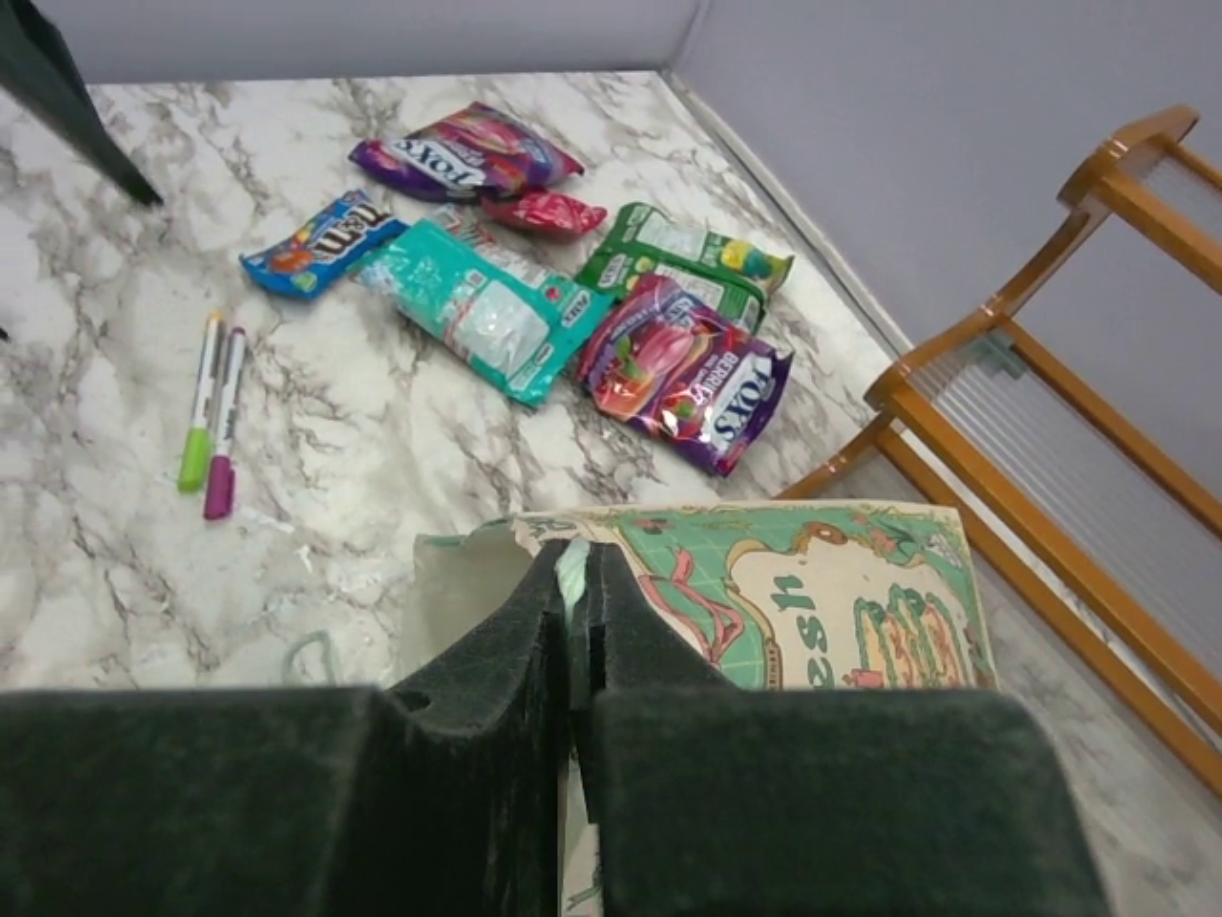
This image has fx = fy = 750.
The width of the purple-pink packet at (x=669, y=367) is 14.7 cm.
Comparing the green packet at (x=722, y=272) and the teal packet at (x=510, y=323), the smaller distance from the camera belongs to the teal packet.
